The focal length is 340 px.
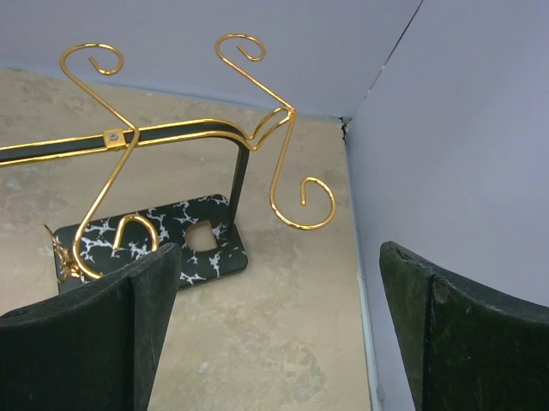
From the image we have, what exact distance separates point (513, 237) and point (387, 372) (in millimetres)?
293

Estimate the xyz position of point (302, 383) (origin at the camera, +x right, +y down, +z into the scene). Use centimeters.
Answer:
(3.2, 25.2, 48.7)

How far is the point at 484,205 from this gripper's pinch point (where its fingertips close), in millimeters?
330

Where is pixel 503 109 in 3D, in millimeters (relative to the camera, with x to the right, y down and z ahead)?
(249, -113, 370)

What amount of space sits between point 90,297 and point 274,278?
18.70 inches

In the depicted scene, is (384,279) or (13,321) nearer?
(13,321)

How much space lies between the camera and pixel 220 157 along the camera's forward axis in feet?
2.09

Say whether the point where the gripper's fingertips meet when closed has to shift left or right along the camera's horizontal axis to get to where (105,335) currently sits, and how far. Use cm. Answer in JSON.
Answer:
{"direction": "left", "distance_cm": 4.4}

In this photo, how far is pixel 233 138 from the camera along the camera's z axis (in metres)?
0.33

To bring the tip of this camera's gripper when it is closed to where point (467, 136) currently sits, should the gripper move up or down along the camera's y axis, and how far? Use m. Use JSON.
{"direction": "up", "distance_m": 0.108}

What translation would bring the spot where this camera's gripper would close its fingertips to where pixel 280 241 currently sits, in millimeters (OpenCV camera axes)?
(1, 38, 434)

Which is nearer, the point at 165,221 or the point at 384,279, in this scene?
the point at 384,279

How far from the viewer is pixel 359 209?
661 millimetres

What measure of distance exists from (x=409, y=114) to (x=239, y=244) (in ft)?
1.15

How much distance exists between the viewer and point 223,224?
1.811 feet

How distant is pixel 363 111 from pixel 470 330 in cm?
70.4

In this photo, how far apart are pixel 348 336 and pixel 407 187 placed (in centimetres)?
25.3

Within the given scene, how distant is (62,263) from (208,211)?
218mm

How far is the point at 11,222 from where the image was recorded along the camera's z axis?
1.632ft

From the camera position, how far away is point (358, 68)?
26.25 inches

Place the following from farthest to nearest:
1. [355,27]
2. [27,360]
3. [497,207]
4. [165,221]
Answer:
[355,27]
[165,221]
[497,207]
[27,360]

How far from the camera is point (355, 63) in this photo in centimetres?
65.7

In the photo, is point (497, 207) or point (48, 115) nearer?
point (497, 207)

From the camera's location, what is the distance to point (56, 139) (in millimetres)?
577

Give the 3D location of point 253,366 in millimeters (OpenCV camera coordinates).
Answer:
(-39, 225, 482)

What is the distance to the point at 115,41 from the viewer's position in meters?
0.60

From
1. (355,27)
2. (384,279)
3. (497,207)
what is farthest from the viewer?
(355,27)
